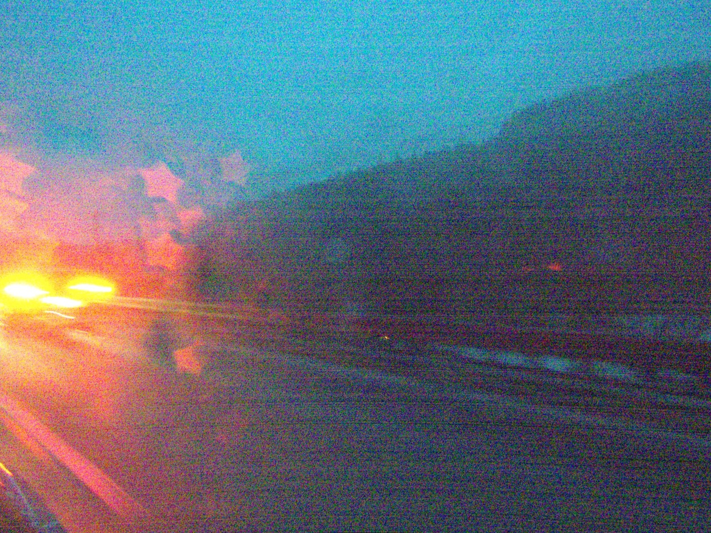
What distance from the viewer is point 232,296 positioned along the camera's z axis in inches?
1623

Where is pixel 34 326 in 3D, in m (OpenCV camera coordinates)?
(-5.44, 0.99, 7.68)

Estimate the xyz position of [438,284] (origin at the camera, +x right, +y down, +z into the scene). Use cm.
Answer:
(465, 98, 2476)

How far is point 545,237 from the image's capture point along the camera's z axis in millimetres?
51637

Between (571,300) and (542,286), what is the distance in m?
1.38

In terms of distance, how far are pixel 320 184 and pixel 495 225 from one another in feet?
193

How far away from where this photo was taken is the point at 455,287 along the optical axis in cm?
2352

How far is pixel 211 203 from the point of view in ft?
10.3

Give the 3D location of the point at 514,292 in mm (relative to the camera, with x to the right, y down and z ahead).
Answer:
(8472, 1350, 23400)

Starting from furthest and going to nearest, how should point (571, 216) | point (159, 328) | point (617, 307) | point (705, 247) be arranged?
point (705, 247) → point (571, 216) → point (617, 307) → point (159, 328)

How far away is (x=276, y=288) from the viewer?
121ft

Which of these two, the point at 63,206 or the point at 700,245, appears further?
the point at 700,245

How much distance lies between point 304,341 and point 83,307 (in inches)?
606

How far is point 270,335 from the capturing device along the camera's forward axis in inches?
991

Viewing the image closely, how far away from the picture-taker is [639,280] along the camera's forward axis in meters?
18.9

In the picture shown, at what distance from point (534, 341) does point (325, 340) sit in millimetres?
10234

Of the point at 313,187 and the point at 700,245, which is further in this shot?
the point at 700,245

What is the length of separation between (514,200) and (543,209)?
3.64 m

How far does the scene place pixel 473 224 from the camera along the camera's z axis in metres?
55.2

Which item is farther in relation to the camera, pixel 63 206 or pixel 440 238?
pixel 440 238

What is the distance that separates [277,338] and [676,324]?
2157 centimetres

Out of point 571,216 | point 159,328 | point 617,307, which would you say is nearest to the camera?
point 159,328

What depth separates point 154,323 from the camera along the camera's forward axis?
38.0ft
